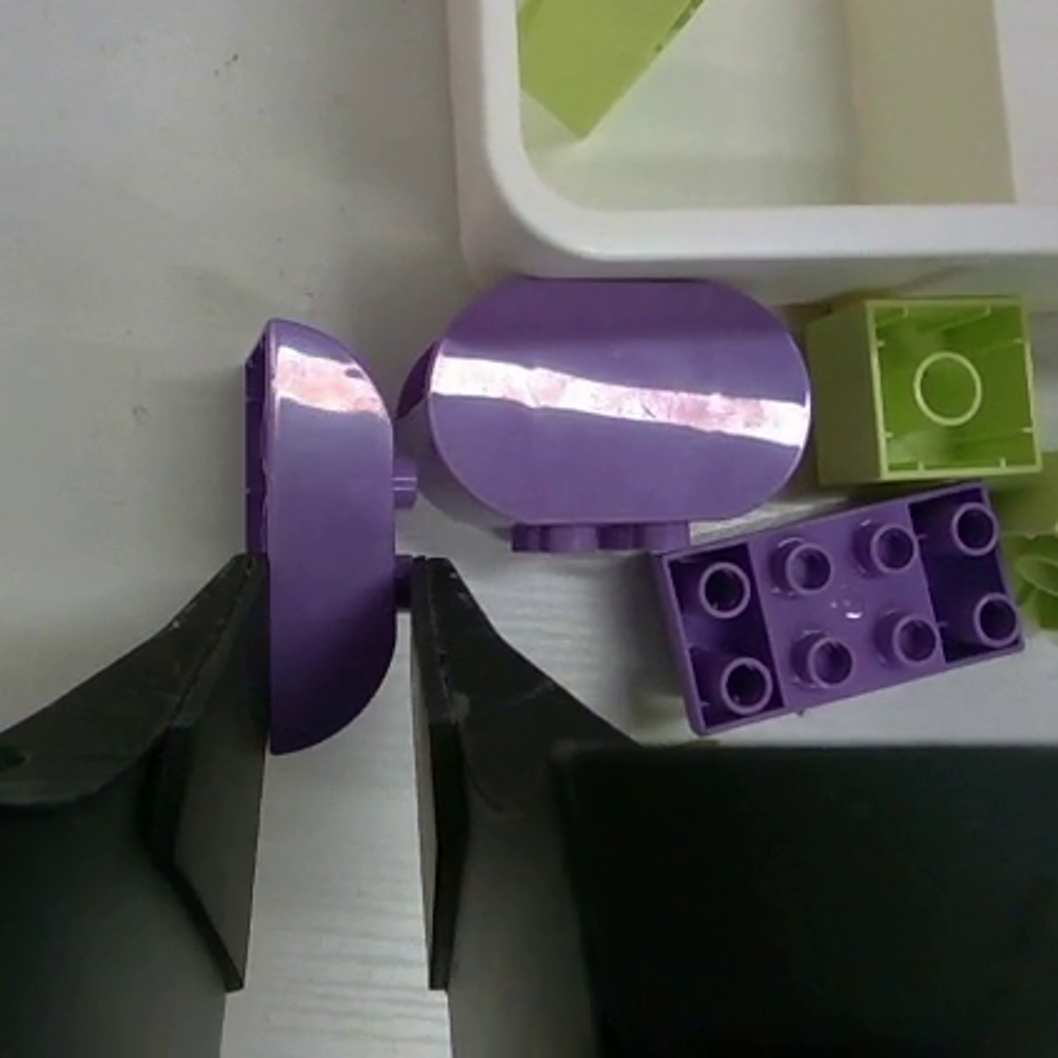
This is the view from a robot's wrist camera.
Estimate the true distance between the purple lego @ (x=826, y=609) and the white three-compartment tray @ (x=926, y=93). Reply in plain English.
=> It comes to 9.3 centimetres.
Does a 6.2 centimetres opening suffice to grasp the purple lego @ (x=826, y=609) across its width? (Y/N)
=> Y
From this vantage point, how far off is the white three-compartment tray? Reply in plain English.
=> Estimated at 17.1 centimetres.
